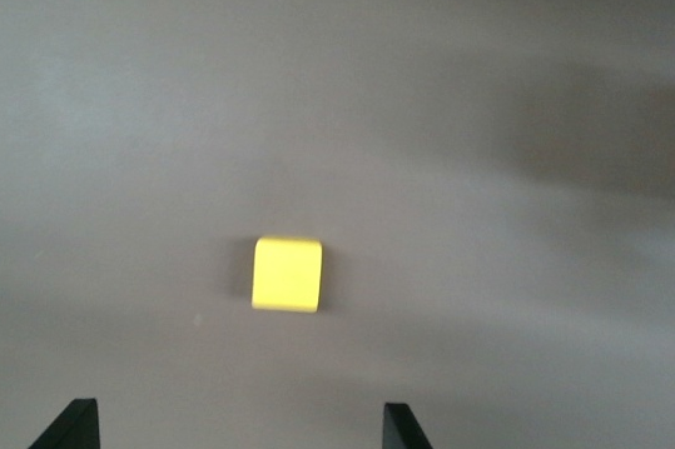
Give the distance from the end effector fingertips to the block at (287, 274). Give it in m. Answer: 0.205 meters
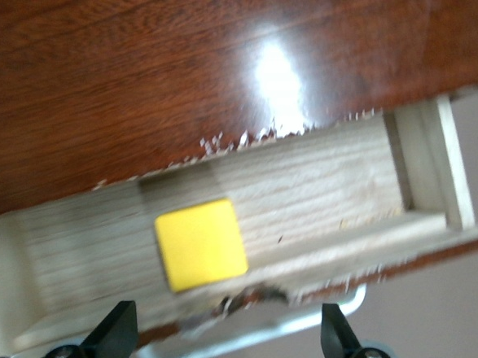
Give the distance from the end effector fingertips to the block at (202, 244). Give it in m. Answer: 0.052 meters
